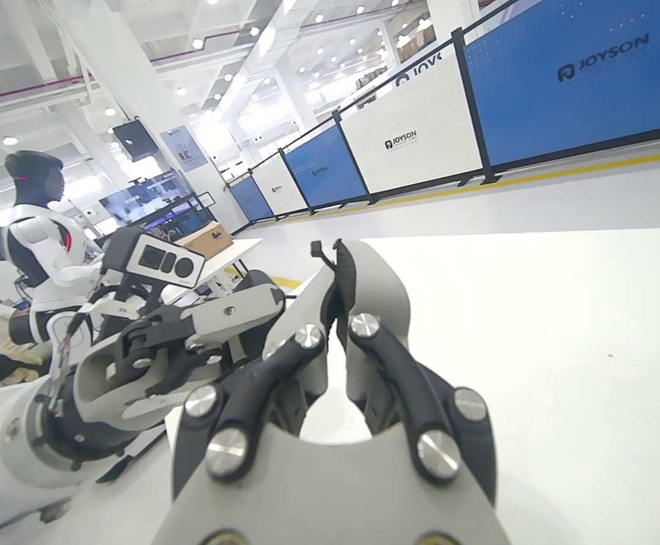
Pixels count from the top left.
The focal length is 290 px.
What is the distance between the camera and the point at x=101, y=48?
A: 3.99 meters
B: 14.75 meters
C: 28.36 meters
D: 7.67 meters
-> A: 3.99 meters
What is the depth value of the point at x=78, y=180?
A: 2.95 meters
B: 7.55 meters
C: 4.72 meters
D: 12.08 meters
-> C: 4.72 meters
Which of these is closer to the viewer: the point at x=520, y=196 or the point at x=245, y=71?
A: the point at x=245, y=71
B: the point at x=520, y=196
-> B: the point at x=520, y=196
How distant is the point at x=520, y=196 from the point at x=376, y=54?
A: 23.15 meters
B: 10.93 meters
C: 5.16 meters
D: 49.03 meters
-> C: 5.16 meters
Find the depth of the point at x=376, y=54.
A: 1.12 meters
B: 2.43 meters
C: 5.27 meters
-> C: 5.27 meters
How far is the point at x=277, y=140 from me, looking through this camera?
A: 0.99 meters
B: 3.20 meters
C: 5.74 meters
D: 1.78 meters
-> C: 5.74 meters
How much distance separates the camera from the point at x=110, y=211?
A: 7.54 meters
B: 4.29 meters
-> B: 4.29 meters
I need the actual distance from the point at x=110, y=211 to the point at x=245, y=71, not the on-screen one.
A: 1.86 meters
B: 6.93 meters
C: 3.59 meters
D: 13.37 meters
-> C: 3.59 meters
